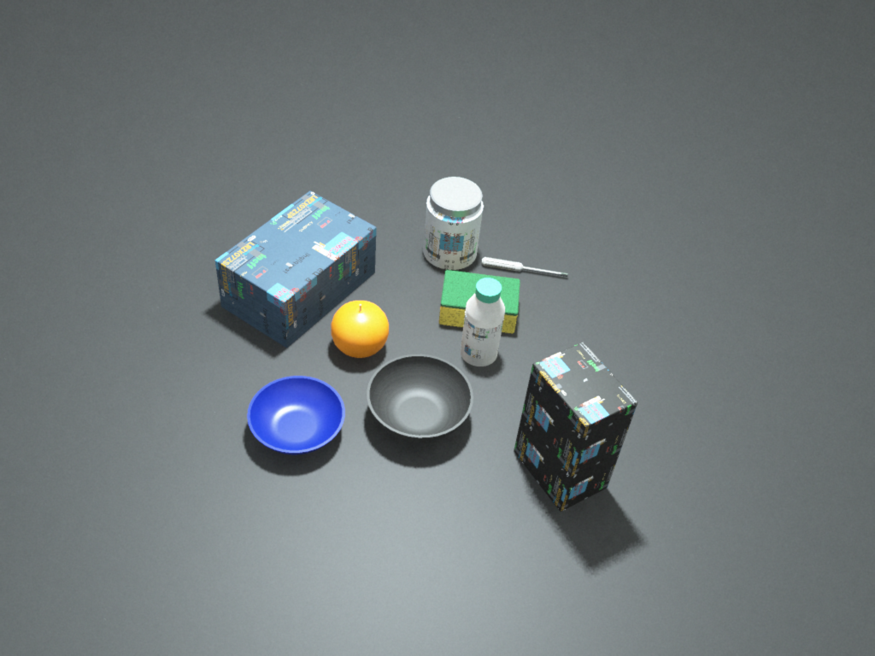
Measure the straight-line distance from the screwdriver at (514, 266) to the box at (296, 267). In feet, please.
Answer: about 1 foot
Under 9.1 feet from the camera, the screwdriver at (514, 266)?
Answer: yes
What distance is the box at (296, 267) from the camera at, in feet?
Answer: about 4 feet
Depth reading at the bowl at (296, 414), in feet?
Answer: about 4 feet
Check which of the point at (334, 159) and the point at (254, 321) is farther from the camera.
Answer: the point at (334, 159)
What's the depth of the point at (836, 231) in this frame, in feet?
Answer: about 5 feet
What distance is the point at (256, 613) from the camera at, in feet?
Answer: about 3 feet
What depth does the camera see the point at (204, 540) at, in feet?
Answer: about 3 feet
